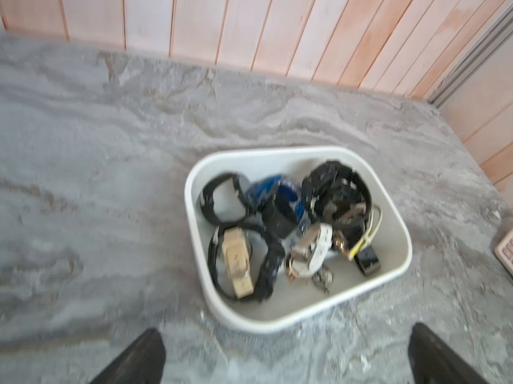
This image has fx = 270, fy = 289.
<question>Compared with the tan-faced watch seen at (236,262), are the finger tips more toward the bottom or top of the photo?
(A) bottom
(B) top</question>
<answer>(A) bottom</answer>
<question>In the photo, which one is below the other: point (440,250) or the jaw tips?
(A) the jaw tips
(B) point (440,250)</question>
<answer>(A) the jaw tips</answer>
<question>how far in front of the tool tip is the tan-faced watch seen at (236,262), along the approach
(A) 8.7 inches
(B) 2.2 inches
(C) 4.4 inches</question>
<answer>(C) 4.4 inches</answer>
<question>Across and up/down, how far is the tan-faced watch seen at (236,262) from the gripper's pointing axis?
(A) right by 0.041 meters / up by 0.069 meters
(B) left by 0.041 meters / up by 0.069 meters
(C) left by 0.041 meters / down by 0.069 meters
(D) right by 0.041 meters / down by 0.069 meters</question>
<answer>(C) left by 0.041 meters / down by 0.069 meters</answer>
